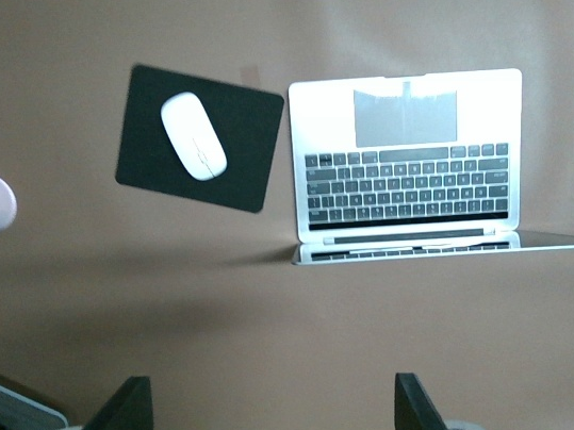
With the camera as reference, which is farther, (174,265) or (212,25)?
(174,265)

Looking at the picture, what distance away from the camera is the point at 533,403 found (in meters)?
0.59

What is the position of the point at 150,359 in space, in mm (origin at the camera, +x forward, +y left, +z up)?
(603, 200, -212)

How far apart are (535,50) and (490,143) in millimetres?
131

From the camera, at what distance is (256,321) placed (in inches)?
23.22

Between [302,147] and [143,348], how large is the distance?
1.215 ft

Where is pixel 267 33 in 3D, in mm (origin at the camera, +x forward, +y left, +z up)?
(541, 25, 235)

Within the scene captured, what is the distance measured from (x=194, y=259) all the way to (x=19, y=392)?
1.108ft

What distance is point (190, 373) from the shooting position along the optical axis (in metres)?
0.60

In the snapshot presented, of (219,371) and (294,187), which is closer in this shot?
(294,187)

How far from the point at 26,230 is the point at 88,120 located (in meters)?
0.18

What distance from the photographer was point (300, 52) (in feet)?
1.78

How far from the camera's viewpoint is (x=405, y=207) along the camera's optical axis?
0.55 m

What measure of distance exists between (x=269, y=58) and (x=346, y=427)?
1.766ft

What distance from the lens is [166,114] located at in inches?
21.29

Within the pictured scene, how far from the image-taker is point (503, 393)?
1.923 feet

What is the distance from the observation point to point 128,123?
0.56m

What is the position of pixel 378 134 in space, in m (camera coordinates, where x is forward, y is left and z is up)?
(0.544, -0.121, 0.106)

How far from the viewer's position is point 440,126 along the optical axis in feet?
1.77

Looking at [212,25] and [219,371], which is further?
[219,371]

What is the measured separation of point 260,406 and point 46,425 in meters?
0.30
